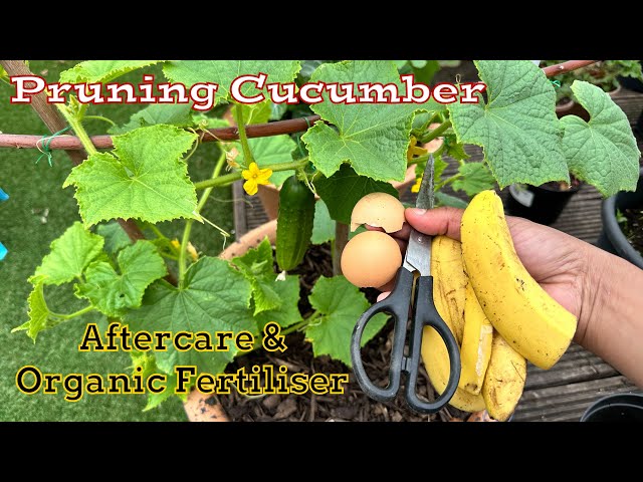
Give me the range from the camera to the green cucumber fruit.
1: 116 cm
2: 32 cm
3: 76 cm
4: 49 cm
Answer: 3
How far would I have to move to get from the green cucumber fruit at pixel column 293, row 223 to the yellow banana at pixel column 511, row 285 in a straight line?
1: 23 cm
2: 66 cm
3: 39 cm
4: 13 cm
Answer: 1
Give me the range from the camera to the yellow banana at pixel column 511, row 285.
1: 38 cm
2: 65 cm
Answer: 2
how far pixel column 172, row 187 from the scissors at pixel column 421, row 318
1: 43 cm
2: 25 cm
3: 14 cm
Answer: 2
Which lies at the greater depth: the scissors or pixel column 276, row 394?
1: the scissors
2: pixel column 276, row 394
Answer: 2
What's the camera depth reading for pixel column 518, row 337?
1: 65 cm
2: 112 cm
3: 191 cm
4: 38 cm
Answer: 1
